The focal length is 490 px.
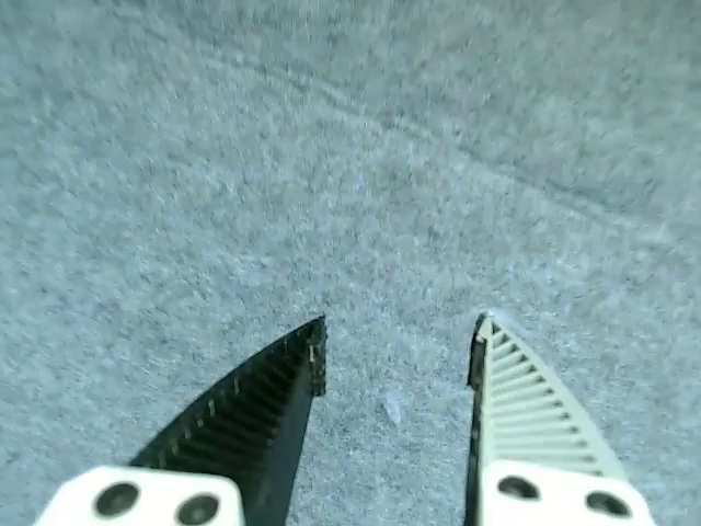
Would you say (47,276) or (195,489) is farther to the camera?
(47,276)

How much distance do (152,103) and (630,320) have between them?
21.8 centimetres

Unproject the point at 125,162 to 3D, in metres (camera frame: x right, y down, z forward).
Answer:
(-0.098, -0.044, 0.215)

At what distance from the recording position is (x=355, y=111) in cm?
20.1

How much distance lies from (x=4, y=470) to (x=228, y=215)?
18.1 cm

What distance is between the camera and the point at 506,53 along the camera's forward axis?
0.628 ft

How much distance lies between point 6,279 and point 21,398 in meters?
0.059

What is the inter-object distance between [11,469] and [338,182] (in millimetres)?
222

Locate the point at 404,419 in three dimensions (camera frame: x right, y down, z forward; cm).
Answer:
(2.4, 7.0, 22.3)

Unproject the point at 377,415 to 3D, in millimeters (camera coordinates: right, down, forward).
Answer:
(12, 69, 224)

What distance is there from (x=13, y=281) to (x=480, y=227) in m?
0.213

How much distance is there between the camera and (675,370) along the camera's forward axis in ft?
0.675

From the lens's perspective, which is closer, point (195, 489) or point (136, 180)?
point (195, 489)

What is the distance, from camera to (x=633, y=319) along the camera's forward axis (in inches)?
8.00

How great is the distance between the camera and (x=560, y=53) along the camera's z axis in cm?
19.0

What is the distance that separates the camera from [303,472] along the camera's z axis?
9.25 inches

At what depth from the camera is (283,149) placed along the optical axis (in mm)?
207

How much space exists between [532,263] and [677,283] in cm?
5.7

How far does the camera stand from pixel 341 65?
198mm

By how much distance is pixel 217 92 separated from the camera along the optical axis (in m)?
0.206

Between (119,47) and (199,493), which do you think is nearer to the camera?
(199,493)
